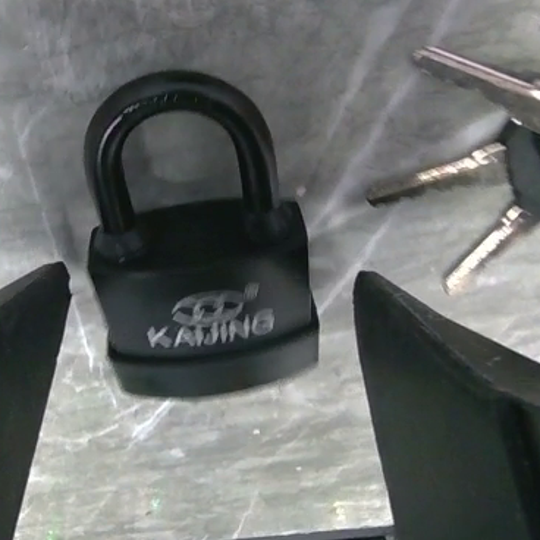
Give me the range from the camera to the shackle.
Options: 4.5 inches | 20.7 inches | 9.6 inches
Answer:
4.5 inches
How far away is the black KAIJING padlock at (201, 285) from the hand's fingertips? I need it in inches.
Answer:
0.7 inches.
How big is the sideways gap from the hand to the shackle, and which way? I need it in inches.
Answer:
Left 0.3 inches.
